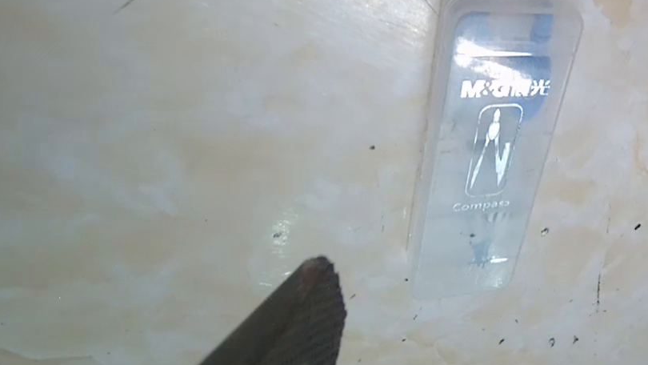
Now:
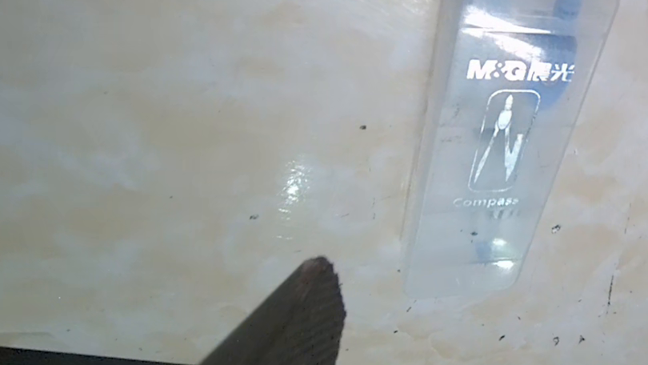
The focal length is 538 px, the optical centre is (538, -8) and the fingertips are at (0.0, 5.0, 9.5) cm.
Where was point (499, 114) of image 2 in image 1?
[488, 126]
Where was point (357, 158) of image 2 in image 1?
[367, 176]
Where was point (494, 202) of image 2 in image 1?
[488, 205]
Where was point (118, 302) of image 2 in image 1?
[154, 323]
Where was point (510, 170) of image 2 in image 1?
[500, 175]
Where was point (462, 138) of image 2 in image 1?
[458, 149]
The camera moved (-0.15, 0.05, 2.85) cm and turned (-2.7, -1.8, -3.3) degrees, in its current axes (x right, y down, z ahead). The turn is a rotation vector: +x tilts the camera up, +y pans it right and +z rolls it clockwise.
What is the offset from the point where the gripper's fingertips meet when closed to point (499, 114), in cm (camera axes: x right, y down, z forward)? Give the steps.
Same point in image 1: (488, 126)
Lens distortion: small, but non-square pixels can throw off triangulation
Depth by eye ≈ 14.6 cm
Right of the camera ≈ -1.1 cm
Down from the camera ≈ 3.1 cm
Offset = (right, down, depth) − fingertips = (-1.1, 3.1, 14.6) − (0.0, 5.0, 9.5) = (-1.1, -1.9, 5.1) cm
Between the fingers? no
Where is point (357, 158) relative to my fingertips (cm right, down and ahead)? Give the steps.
Same point in image 1: (367, 176)
Lens distortion: small, but non-square pixels can throw off triangulation
Depth by eye ≈ 16.1 cm
Right of the camera ≈ -5.4 cm
Down from the camera ≈ 4.7 cm
Offset = (right, down, depth) − fingertips = (-5.4, 4.7, 16.1) − (0.0, 5.0, 9.5) = (-5.4, -0.3, 6.6) cm
Between the fingers? no
